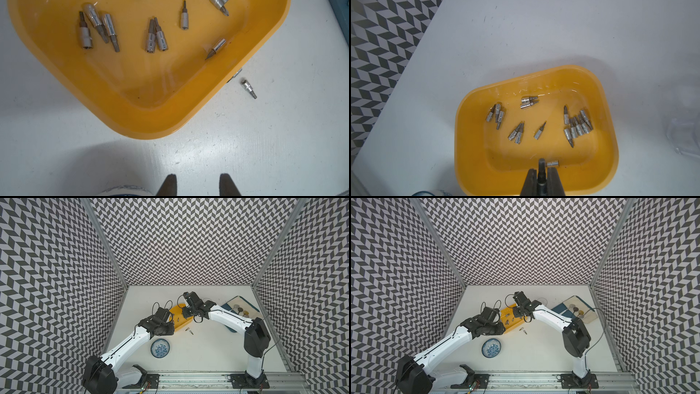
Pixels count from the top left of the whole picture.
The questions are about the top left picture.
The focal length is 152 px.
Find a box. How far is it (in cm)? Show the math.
Pixel: (139, 132)
Edge pixels: (23, 42), (264, 42)
Apparent size = 264 - 23 = 241 px
Actual size: about 21.6 cm
Depth = focal length * actual size / apparent size = 152 * 21.6 / 241 = 13.6 cm
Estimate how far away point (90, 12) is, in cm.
16.9
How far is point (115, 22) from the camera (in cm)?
18.4
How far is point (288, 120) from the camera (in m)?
0.277
